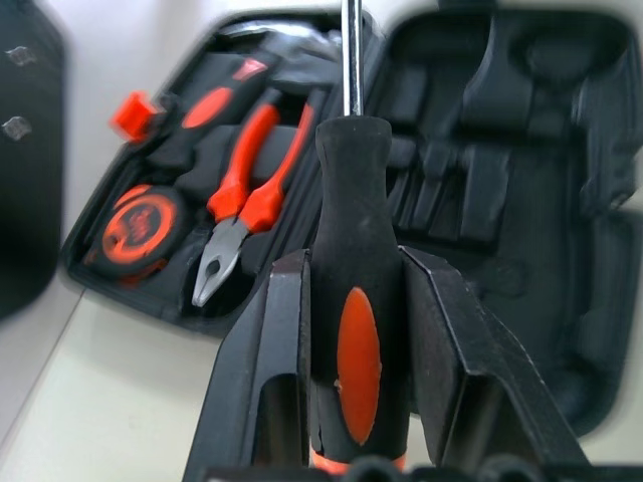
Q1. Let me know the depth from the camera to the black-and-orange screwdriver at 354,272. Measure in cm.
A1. around 8.3 cm

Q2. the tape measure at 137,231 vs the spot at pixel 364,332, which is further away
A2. the tape measure at 137,231

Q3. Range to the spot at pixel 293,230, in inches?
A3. around 7.9 in

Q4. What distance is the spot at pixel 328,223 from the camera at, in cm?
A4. around 8.9 cm

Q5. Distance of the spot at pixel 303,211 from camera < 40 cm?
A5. yes

